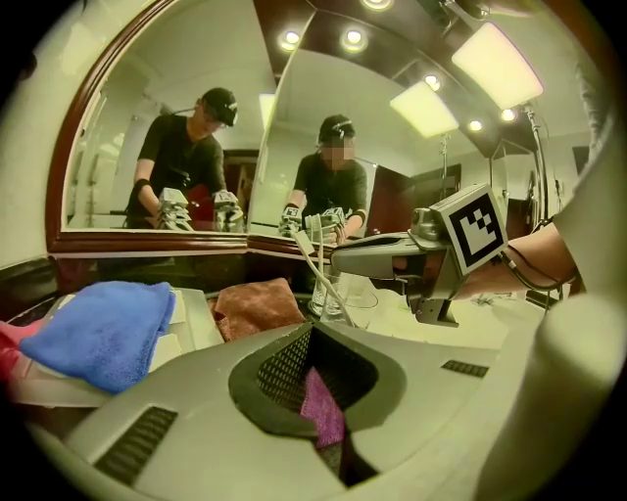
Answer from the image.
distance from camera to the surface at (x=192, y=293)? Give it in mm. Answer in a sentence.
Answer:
Measured from the camera, the surface at (x=192, y=293) is 204 millimetres away.
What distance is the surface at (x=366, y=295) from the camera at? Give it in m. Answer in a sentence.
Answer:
The depth of the surface at (x=366, y=295) is 0.351 metres.
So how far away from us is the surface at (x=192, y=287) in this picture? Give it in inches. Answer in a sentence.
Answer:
The surface at (x=192, y=287) appears at a camera distance of 9.5 inches.
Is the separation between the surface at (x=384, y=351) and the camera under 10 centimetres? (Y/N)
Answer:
Y
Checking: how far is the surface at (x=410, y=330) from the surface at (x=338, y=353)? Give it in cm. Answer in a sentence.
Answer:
The real-world distance between the surface at (x=410, y=330) and the surface at (x=338, y=353) is approximately 30.0 centimetres.
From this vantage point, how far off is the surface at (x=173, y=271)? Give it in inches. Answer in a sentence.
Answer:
Seen from the camera, the surface at (x=173, y=271) lies at a depth of 8.2 inches.
